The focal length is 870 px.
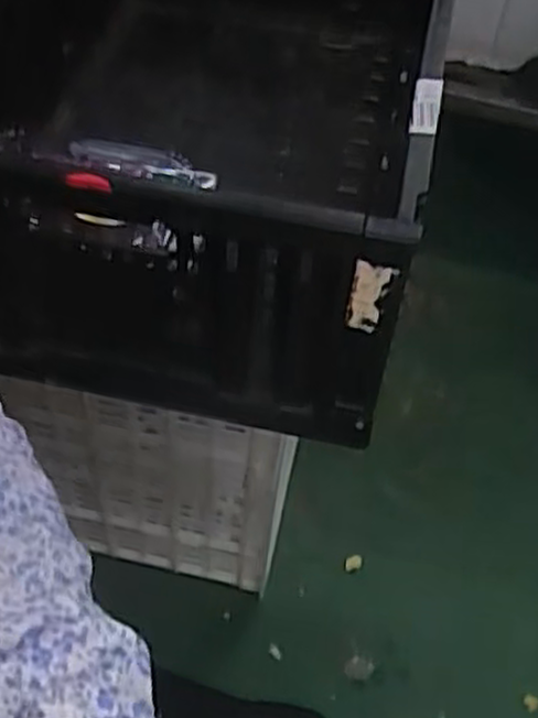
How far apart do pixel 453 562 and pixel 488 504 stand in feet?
0.401

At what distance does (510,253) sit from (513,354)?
339mm

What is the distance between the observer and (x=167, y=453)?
1.009 metres

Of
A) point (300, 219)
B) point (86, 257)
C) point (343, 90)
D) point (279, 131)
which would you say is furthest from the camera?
point (343, 90)

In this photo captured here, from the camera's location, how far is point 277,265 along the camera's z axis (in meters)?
0.551

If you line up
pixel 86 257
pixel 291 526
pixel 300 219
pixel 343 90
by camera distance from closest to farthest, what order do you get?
1. pixel 300 219
2. pixel 86 257
3. pixel 343 90
4. pixel 291 526

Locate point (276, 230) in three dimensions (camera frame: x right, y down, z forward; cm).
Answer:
(0.4, -7.7, 51.9)

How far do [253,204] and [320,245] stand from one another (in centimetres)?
4.7

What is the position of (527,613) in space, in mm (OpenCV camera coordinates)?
(379, 374, 1283)

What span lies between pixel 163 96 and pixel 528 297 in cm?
104.5

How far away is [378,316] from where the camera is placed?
1.820ft

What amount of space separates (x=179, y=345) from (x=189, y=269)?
86mm

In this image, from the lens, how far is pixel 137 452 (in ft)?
3.399

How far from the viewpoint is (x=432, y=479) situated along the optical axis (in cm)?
140.5

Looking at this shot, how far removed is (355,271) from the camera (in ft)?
1.745

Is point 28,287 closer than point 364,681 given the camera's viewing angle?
Yes

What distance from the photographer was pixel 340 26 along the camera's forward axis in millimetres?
1161

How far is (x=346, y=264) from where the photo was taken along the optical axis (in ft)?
1.736

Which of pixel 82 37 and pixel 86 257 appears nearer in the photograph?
pixel 86 257

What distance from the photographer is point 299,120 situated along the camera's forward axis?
100.9 cm

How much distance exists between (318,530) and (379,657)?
0.686ft

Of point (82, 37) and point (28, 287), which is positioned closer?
point (28, 287)

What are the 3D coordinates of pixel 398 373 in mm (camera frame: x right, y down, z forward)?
(223, 26, 1511)
